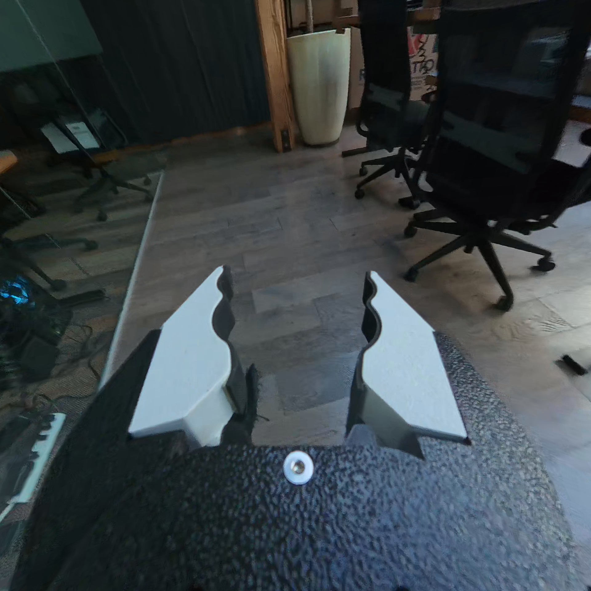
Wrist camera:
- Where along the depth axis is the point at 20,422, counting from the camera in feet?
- 3.1 ft
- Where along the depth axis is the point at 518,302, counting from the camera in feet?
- 3.7 ft
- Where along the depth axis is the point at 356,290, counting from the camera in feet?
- 4.1 ft
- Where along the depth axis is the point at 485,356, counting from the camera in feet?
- 3.2 ft
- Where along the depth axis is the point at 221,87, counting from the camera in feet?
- 10.1 ft
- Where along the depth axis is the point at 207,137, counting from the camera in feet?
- 11.0 ft
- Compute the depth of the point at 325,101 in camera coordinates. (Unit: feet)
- 7.7 ft
